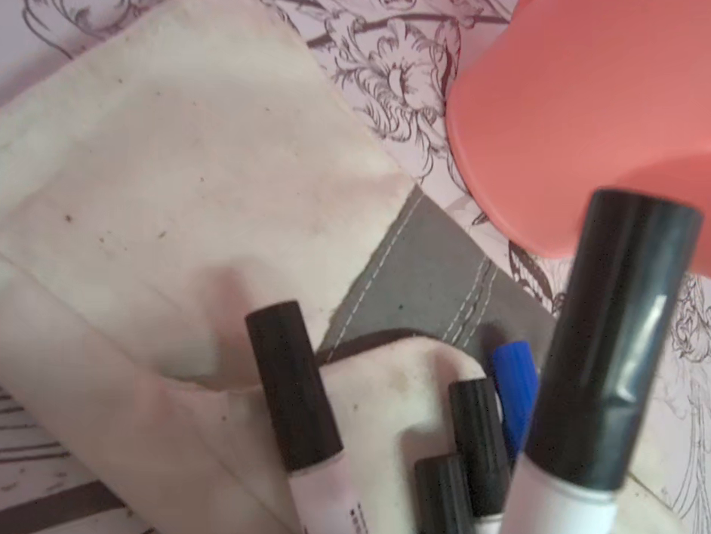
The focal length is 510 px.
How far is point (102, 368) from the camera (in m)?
0.11
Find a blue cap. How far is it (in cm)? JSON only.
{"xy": [515, 374], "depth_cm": 16.5}
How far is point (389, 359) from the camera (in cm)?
14.7
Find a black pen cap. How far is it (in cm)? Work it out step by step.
Pixel: (641, 232)
Endpoints: (569, 482), (650, 196)
Size in the image = √((650 - 569)² + (482 - 196)²) = 297 px
Real size ≈ 3.4 cm
Depth = focal length · real size / size in the image = 510 · 3.4 / 297 = 5.8 cm
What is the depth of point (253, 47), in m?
0.16
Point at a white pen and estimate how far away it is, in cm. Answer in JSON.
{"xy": [304, 424], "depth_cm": 11.3}
